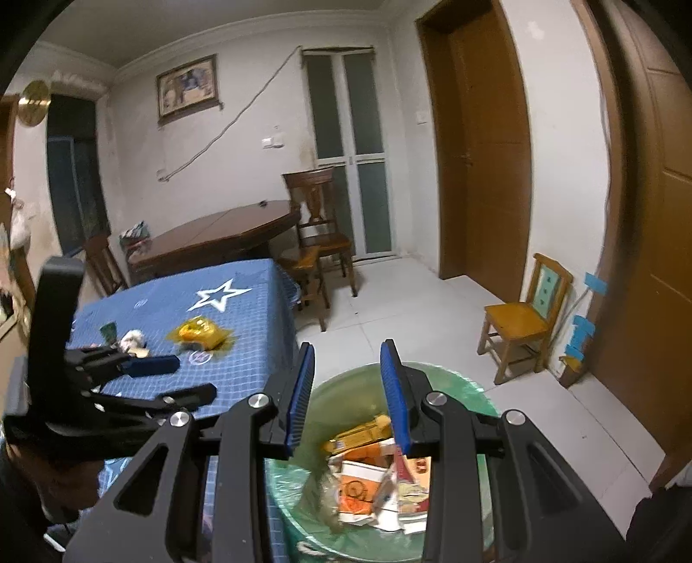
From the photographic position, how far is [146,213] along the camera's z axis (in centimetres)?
188.0

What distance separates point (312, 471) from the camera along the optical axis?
272 millimetres

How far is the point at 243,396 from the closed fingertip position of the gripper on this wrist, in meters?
0.21

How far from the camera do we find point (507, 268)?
1.47m

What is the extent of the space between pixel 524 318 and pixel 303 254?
1.30 meters

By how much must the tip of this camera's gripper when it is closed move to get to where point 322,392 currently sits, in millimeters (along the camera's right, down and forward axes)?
(-32, 90, 169)

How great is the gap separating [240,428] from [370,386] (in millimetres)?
286

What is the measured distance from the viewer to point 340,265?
2.38 meters

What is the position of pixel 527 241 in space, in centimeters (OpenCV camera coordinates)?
(86.7, -21.7, 106.3)

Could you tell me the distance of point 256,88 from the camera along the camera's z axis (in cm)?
168.2

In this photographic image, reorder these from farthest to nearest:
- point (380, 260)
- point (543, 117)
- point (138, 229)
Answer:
1. point (380, 260)
2. point (138, 229)
3. point (543, 117)

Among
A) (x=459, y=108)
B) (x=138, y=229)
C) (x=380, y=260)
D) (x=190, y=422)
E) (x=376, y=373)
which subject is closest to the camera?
(x=190, y=422)

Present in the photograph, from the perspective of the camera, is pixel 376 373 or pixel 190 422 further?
pixel 376 373

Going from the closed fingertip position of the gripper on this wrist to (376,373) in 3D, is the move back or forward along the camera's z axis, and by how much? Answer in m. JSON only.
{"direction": "forward", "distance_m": 0.197}

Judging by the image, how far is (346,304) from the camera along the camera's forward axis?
1.84m

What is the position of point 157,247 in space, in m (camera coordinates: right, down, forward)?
(-1.053, -0.214, 1.180)

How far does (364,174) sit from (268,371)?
2227 millimetres

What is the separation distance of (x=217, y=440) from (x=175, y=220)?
2.53 m

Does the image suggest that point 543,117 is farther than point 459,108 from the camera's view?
No

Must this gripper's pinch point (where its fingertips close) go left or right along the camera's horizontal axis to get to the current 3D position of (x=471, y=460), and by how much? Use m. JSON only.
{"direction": "right", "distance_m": 0.030}

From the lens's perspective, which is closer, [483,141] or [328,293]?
[483,141]

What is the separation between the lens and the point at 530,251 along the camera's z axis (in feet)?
3.41

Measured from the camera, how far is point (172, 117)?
5.215 feet

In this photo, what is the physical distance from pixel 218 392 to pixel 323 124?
2278 millimetres

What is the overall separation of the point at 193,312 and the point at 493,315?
44.29 inches

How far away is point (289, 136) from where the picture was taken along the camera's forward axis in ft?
6.32

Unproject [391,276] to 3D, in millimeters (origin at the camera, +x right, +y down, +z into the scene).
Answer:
(352, -81, 2169)
